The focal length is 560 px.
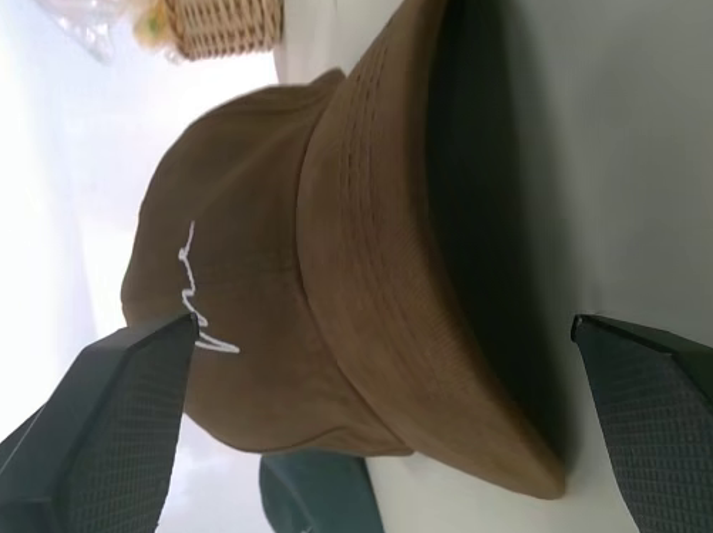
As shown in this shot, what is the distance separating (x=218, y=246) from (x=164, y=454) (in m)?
0.10

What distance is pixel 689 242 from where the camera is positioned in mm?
86

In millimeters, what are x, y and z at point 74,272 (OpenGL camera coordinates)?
(-364, -7, -711)

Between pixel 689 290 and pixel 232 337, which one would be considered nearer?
pixel 689 290

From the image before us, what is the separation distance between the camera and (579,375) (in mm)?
112

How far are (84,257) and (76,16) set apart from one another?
12.19 inches

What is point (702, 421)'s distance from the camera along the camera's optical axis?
0.225ft

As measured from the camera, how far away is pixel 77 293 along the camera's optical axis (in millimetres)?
715

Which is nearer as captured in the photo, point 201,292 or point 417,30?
point 417,30

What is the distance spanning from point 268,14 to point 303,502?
43.4 cm

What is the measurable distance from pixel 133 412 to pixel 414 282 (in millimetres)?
54

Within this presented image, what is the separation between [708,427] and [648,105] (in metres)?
0.05

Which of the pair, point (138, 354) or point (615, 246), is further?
point (615, 246)

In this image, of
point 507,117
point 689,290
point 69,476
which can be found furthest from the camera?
point 507,117

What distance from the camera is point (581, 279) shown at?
4.34 inches

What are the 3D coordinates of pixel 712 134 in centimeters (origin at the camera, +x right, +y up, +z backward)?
(5.0, 1.8, -8.0)

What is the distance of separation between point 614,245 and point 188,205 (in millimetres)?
135

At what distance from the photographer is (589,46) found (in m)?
0.10

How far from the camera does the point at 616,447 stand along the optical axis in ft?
0.29

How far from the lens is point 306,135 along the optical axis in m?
0.16

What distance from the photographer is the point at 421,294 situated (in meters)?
0.10

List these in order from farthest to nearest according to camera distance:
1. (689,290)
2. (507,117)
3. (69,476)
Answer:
(507,117) > (689,290) > (69,476)

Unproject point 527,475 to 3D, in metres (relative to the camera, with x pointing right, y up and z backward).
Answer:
(0.034, -0.042, -0.112)
